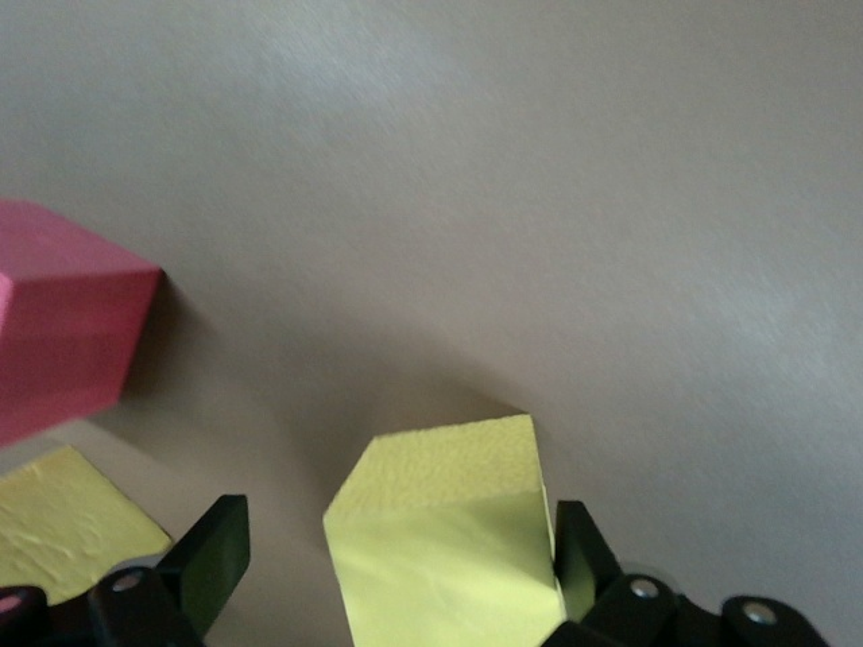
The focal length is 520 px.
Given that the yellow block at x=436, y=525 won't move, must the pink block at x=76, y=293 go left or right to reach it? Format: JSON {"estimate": "right"}
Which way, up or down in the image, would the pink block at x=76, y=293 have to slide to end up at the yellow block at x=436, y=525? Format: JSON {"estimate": "down"}
